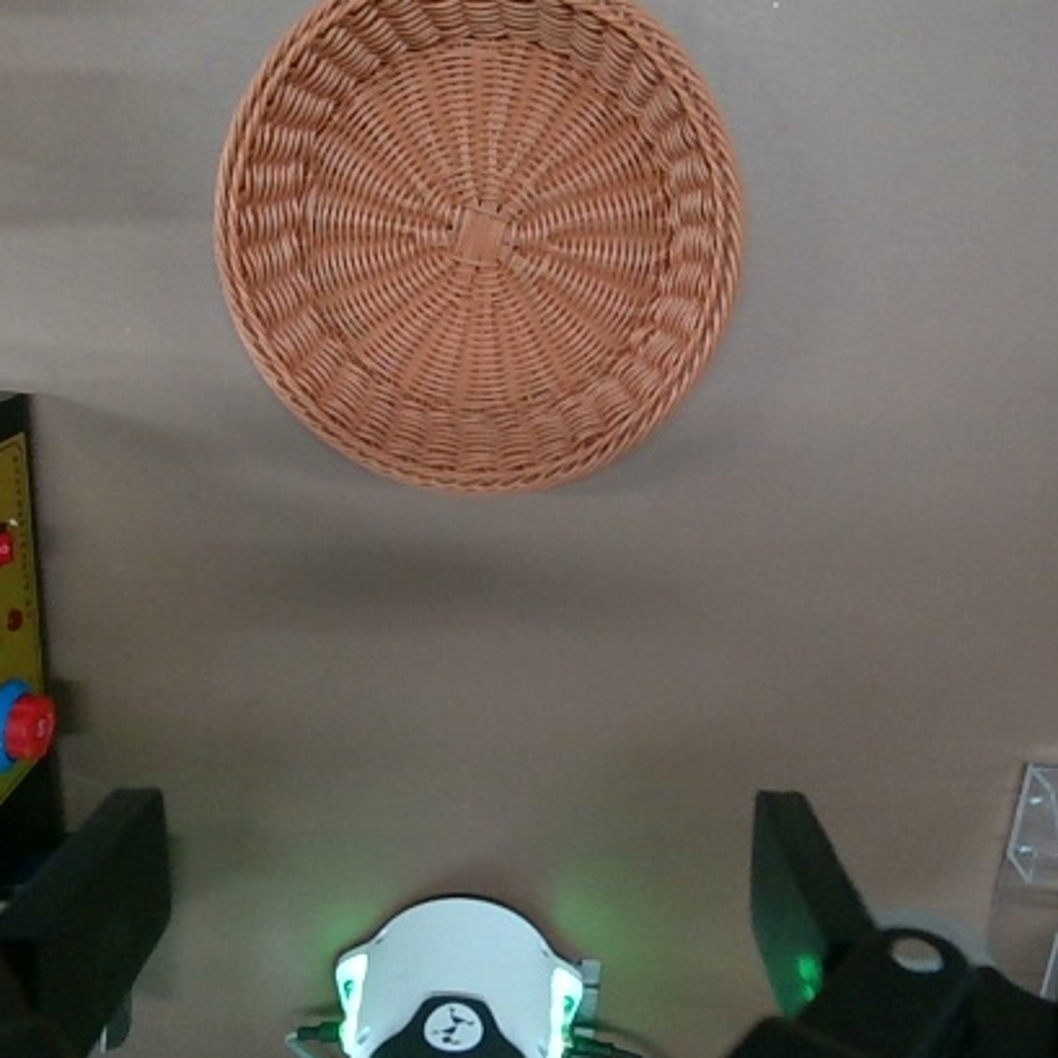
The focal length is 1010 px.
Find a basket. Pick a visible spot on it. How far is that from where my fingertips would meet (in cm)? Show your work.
Where the fingertips would meet: pixel (468, 808), depth ≈ 16.3 cm
Basket: pixel (479, 208), depth ≈ 58.9 cm
Ahead = object depth - fingertip depth = 58.9 - 16.3 = 42.6 cm
Right of the fingertips ≈ -2.5 cm
Down from the fingertips ≈ -21.6 cm
Total distance = √(ahead² + right² + down²) = √(42.6² + (-2.5)² + (-21.6)²) = 47.8 cm
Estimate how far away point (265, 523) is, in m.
0.664
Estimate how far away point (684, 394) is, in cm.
57.5
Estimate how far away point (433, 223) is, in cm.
59.3
